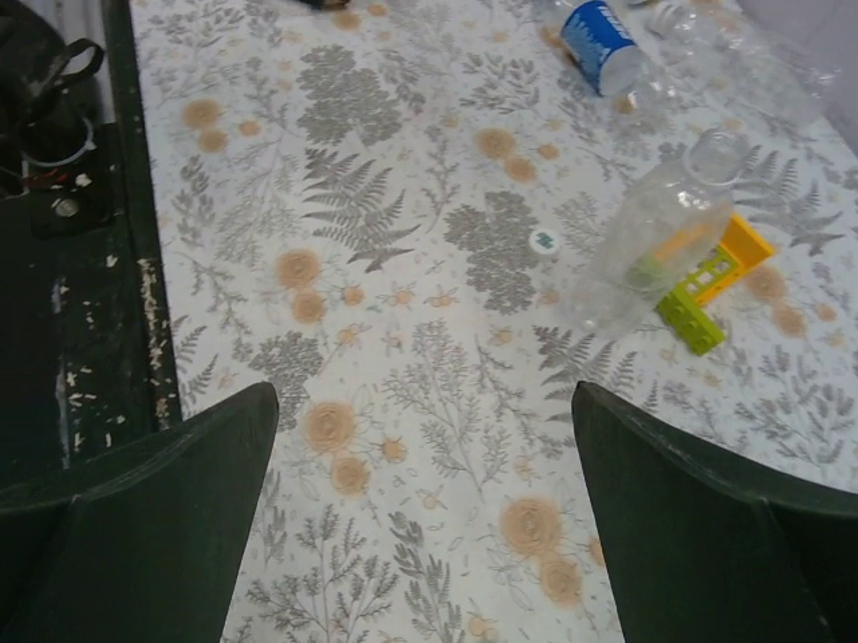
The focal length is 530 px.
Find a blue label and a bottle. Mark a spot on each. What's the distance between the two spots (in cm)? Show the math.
Blue label: at (594, 32), depth ≈ 52.8 cm
Bottle: at (675, 213), depth ≈ 30.2 cm
Gap across the image ≈ 23.4 cm
Depth gap = 52.8 − 30.2 = 22.6 cm
Straight-line distance = √(gap across the image² + depth gap²) = √(23.4² + 22.6²) = 32.5 cm
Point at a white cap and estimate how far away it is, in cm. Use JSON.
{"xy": [543, 241], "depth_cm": 47.7}
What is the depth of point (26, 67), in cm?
40.5
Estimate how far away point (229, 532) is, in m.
0.115
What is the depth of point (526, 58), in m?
0.587
